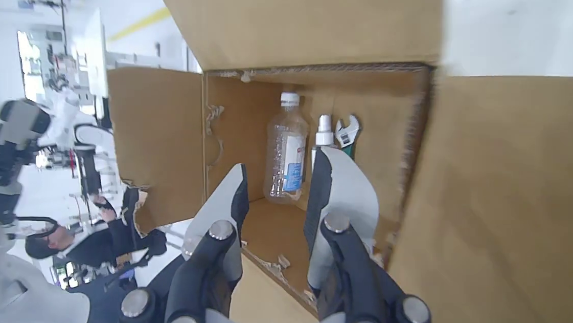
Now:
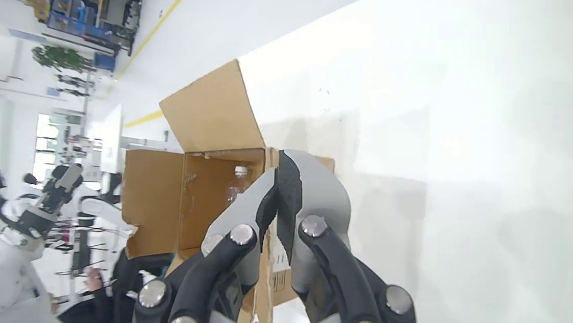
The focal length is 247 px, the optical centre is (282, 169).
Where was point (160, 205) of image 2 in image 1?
[174, 156]
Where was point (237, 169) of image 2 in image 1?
[285, 97]
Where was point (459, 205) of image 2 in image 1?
out of view
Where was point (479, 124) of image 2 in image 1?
out of view
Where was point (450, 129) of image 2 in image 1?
out of view
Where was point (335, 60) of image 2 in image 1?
out of view
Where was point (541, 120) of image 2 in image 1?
out of view
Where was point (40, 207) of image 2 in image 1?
out of view
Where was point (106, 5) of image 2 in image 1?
out of view
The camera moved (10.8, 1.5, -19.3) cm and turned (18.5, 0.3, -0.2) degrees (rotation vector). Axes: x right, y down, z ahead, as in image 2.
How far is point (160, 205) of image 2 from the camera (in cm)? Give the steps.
Match in image 1: (174, 156)
Lens distortion: small
With the camera's turn undone = (174, 156) rotated by (-18.5, -0.3, 0.2) degrees = (168, 237)
Parallax in y = 237 − 205 = 32 px
Pixels from centre = 237 − 169 = 68 px
Depth = (focal length × move down − pixels from centre × move ahead) ÷ parallax = (247 × 1.5 − 68 × (-19.3)) ÷ 32 = (370.5 − (-1312.4)) ÷ 32 = 1682.9 ÷ 32 = 52.6 cm
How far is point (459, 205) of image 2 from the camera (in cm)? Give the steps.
Match in image 1: out of view, so can't triangulate
Depth by eye ≈ 29.7 cm
